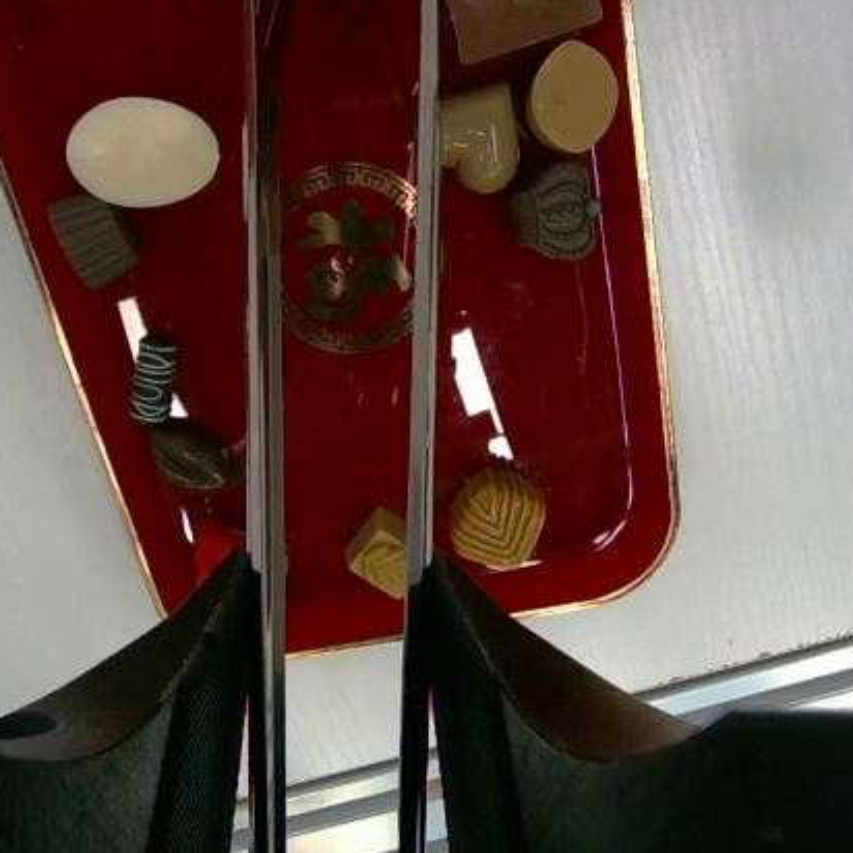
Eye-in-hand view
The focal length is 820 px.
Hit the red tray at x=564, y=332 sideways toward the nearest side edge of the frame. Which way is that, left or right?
right
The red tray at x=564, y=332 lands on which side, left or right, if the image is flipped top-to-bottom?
right
